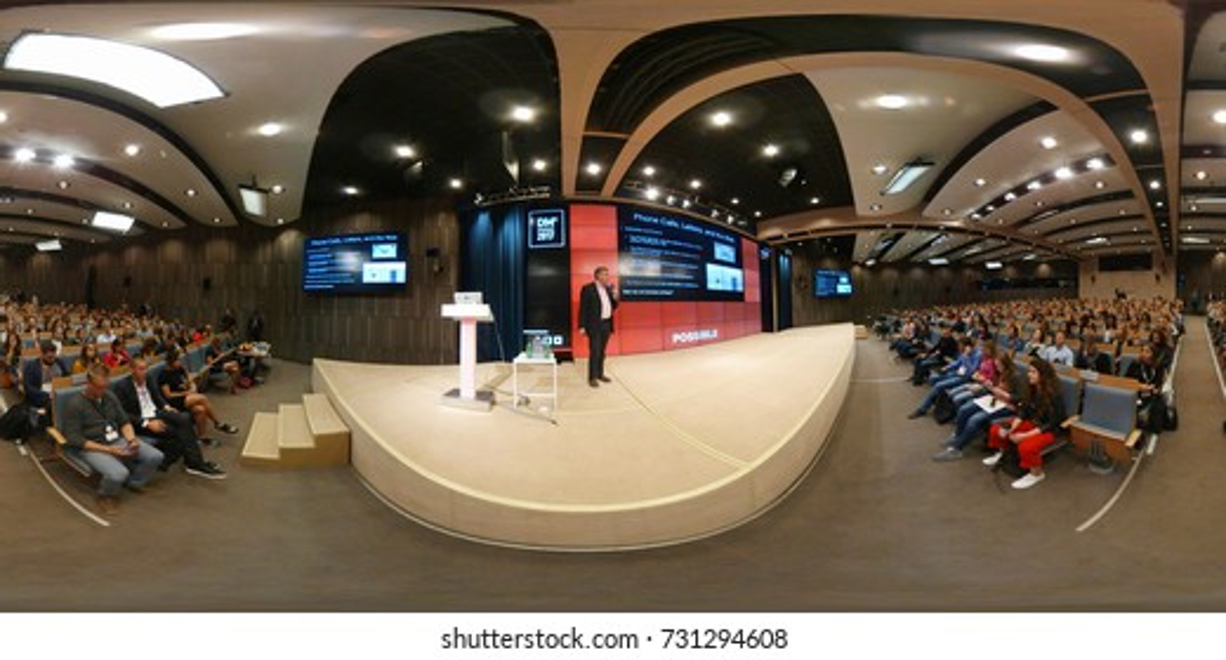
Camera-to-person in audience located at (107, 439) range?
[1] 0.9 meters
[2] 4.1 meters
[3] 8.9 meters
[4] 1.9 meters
[2] 4.1 meters

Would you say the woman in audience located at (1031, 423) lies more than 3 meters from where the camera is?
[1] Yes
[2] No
[1] Yes

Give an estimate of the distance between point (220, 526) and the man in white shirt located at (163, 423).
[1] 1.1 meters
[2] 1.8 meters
[1] 1.1 meters

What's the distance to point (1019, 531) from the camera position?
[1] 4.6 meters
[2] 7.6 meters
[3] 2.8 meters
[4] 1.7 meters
[1] 4.6 meters

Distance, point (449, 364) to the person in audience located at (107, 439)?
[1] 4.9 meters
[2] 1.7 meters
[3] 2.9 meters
[3] 2.9 meters

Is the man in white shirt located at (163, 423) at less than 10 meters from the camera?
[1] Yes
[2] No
[1] Yes

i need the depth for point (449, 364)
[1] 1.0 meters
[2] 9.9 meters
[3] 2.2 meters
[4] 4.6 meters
[4] 4.6 meters

